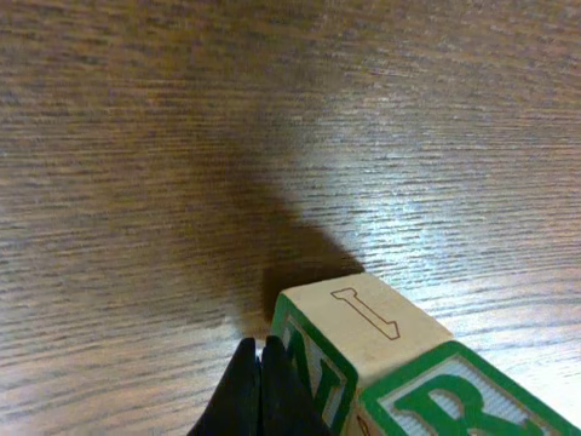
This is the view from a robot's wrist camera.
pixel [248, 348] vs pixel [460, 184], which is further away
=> Pixel [460, 184].
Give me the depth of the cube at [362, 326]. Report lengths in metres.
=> 0.09 metres.
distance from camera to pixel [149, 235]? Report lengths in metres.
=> 0.08 metres.
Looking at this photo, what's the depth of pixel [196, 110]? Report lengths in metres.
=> 0.08 metres.
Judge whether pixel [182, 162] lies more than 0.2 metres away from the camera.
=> No.
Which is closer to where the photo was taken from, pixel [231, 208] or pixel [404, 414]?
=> Pixel [404, 414].
